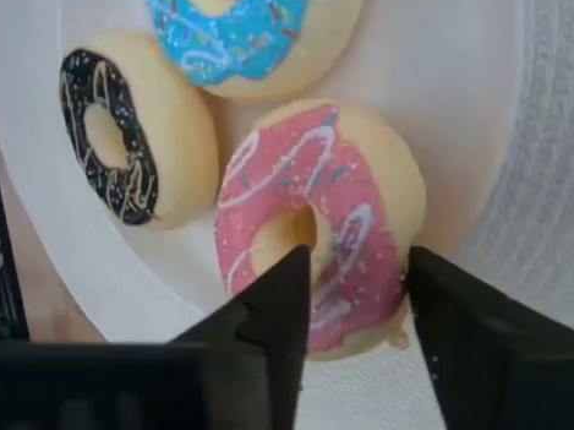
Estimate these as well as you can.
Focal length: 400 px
Query: Should the jaws be shifted right to match up with the light blue donut?
Result: no
Query: What depth does the camera see the light blue donut at?
Result: 115 mm
Query: For the gripper to line up with the light blue donut, what vertical move in the gripper's own frame is needed?
Result: up by 61 mm
